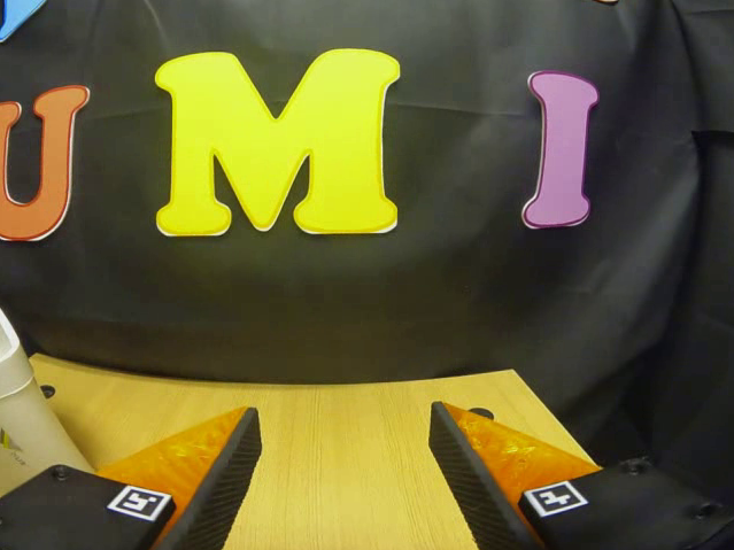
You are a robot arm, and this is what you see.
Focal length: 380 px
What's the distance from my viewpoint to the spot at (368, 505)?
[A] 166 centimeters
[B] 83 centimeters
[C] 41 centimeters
C
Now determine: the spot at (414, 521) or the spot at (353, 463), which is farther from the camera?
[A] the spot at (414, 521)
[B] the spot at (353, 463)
B
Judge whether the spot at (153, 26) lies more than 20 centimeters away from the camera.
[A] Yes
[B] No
A
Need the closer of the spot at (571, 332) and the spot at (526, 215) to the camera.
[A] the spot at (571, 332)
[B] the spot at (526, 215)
B
